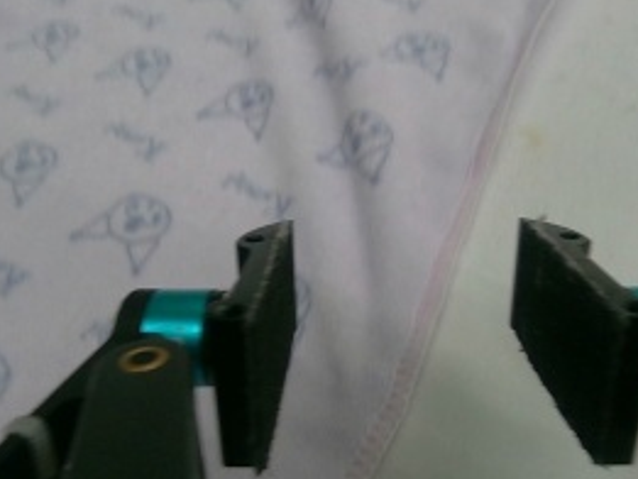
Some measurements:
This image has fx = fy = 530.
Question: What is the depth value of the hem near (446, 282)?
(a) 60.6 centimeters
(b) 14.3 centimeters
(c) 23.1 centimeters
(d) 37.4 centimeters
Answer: (b)

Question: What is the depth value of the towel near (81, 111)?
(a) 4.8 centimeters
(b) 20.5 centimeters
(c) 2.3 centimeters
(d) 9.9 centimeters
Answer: (b)

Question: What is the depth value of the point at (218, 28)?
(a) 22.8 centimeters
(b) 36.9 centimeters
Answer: (a)

